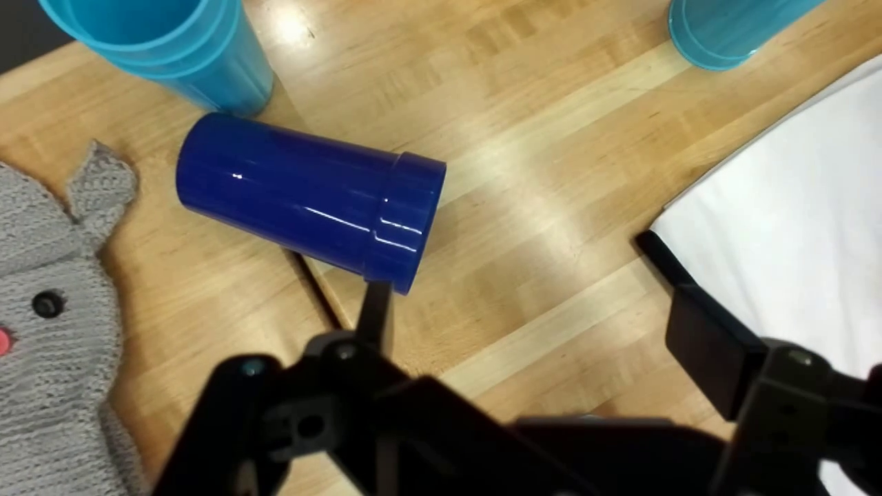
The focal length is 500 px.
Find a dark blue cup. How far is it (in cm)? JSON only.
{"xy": [332, 197], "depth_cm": 28.2}
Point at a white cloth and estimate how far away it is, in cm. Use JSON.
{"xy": [770, 229], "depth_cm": 38.4}
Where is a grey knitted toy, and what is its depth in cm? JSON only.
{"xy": [69, 455], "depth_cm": 30.8}
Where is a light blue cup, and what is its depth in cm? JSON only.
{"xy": [721, 28], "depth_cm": 35.1}
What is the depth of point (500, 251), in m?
0.37
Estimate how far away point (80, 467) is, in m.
0.31
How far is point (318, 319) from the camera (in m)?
0.36
